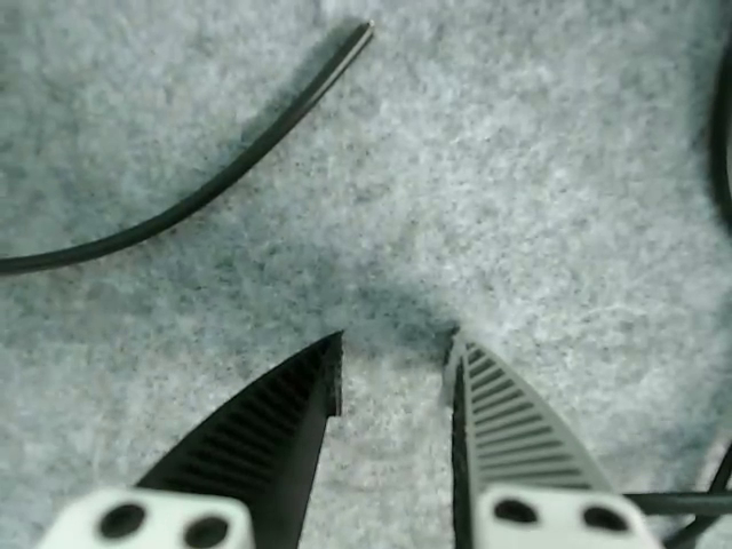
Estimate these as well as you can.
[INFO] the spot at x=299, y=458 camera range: 9.7 cm
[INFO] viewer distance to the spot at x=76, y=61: 9.6 cm
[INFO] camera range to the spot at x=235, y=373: 12.2 cm
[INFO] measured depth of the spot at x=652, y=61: 9.2 cm
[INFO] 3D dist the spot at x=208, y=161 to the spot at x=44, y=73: 3.3 cm
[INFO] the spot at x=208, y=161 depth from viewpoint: 10.3 cm
